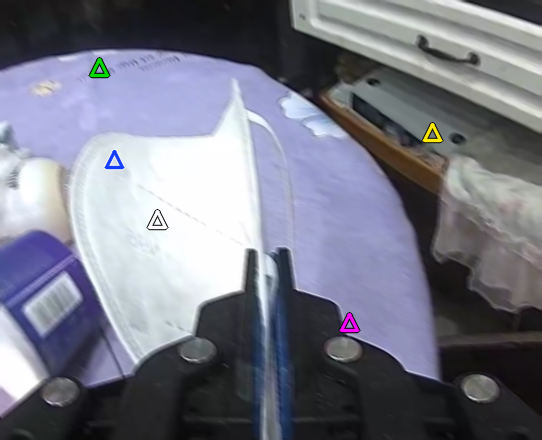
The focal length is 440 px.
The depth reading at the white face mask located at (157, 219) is 6 inches.
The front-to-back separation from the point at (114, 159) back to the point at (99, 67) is 13 inches.
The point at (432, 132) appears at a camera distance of 31 inches.
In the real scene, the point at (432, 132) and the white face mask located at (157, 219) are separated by 29 inches, point to point.
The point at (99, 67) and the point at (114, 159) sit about 16 inches from each other.
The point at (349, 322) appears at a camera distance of 9 inches.
